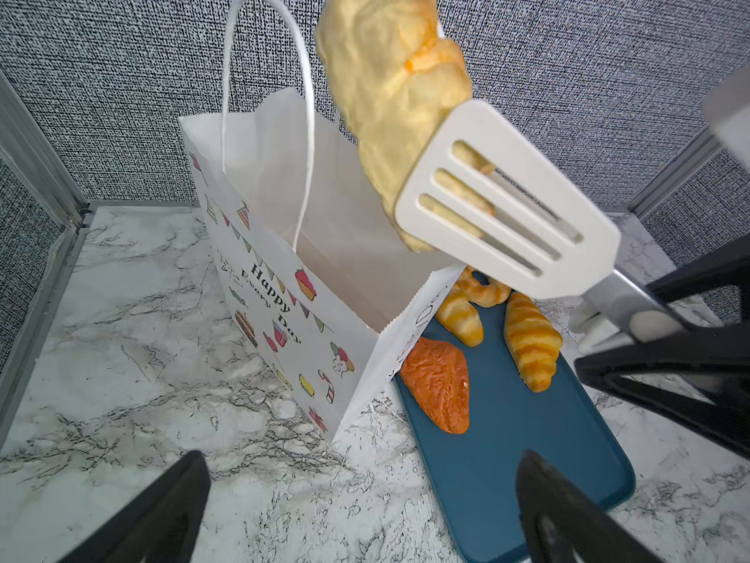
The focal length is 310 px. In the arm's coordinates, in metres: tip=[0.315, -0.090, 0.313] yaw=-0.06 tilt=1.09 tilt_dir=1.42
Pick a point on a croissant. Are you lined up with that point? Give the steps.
Croissant: at (531, 335)
Spot straight below the gripper: (310, 513)
Offset right in the image ≈ 0.299 m
Offset up in the image ≈ 0.196 m
Image right, in the arm's axes = (cos(yaw), sin(yaw)) = (cos(-0.06), sin(-0.06)) = (0.998, -0.060)
Image up, in the arm's axes = (-sin(yaw), cos(yaw)) = (0.060, 0.998)
Move = offset right × image right + offset up × image up = 0.299 × (0.998, -0.060) + 0.196 × (0.060, 0.998) = (0.310, 0.178) m
Goal = tip + move = (0.315, -0.090) + (0.310, 0.178) = (0.625, 0.088) m
Distance to move = √(0.310² + 0.178²) = 0.357 m
Lined up (within 0.02 m)? 0.357 ≥ 0.02, so no
